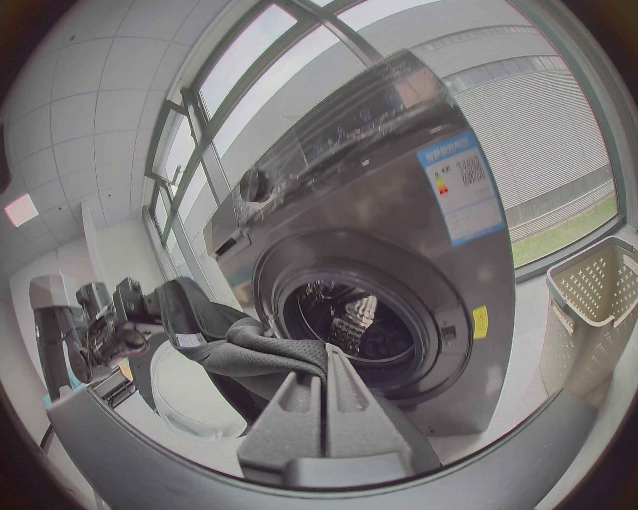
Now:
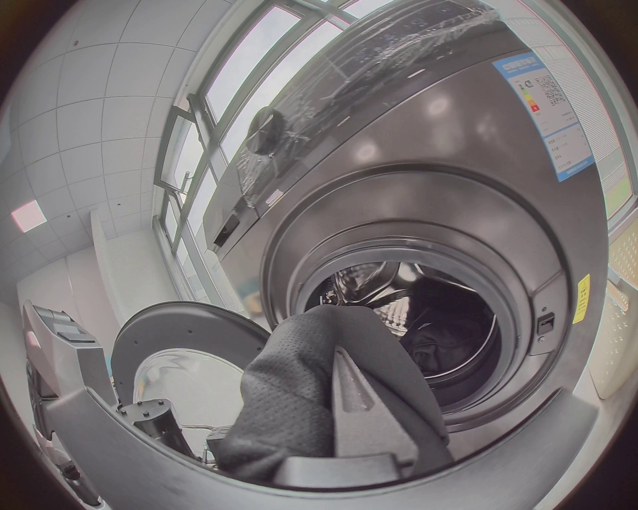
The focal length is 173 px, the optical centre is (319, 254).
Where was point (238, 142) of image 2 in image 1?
[230, 140]
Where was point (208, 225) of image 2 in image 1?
[209, 237]
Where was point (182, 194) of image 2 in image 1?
[173, 186]
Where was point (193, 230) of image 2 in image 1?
[183, 220]
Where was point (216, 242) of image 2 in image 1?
[217, 252]
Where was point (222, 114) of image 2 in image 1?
[215, 111]
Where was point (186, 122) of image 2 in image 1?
[178, 115]
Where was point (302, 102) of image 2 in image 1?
[279, 171]
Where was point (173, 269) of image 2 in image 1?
[163, 259]
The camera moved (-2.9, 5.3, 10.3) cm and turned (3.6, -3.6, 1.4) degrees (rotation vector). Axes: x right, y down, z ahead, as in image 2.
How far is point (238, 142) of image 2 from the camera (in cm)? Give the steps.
Same point in image 1: (230, 140)
Lens distortion: too large to triangulate
Depth ≈ 120.9 cm
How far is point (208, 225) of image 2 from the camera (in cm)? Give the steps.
Same point in image 1: (209, 237)
Lens distortion: too large to triangulate
Depth ≈ 33.3 cm
